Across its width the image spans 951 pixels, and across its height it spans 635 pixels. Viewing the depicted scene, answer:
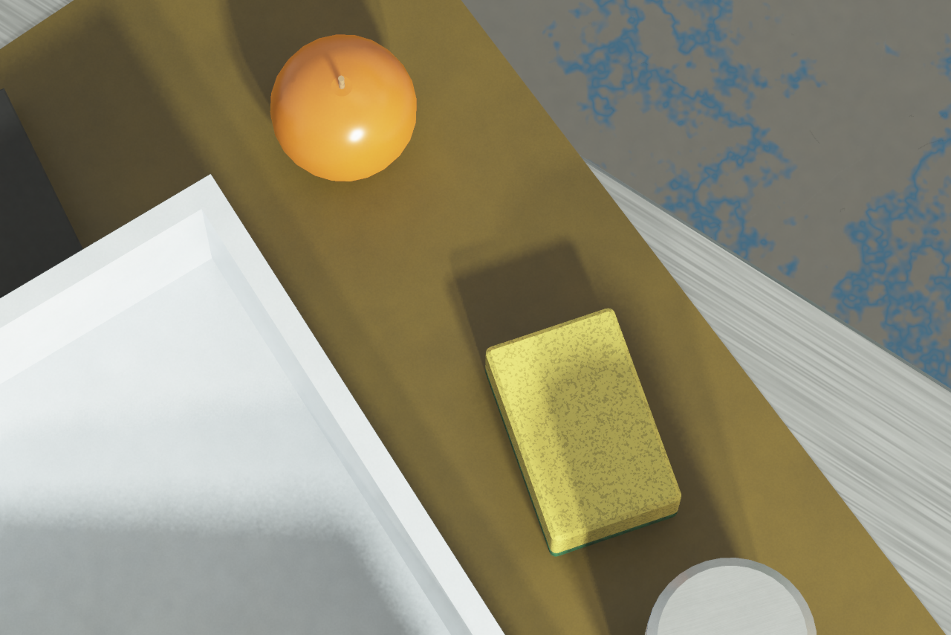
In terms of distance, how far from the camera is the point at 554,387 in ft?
5.333

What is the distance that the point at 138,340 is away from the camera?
166.0 cm

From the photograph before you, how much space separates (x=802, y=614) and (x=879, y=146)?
91.2 centimetres

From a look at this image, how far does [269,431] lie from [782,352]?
220mm

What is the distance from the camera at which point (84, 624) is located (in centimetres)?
162.8

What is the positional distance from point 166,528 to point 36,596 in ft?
0.200

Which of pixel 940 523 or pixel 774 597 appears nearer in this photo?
pixel 774 597

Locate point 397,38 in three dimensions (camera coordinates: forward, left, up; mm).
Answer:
(1700, 34, 121)

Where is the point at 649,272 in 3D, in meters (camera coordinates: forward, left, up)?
(1.673, -0.074, 0.019)

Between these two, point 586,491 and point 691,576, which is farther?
point 586,491

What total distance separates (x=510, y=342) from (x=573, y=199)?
83 millimetres

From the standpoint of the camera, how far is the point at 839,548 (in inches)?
64.63

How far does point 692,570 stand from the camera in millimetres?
1516

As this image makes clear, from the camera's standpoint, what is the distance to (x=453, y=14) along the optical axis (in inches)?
67.05

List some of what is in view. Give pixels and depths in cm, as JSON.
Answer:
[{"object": "sponge", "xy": [582, 432], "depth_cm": 162.0}]

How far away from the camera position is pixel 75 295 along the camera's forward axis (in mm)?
1606

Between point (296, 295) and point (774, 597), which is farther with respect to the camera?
point (296, 295)

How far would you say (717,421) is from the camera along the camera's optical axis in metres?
1.656
